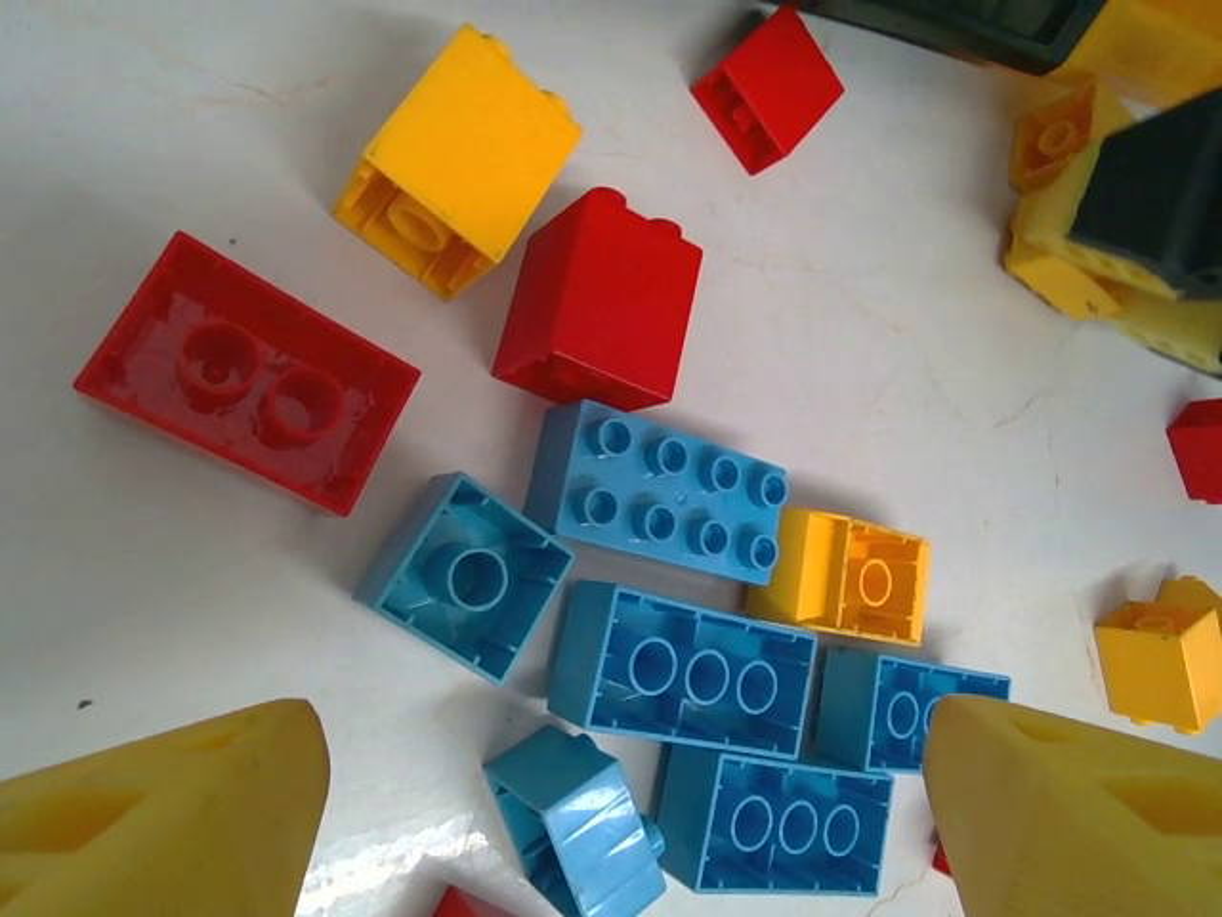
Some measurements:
Is one of the blue legos too wide for a 2 cm grip? yep
For horizontal centring in the photo, must the small yellow lego near (854, 577) travel left or right? left
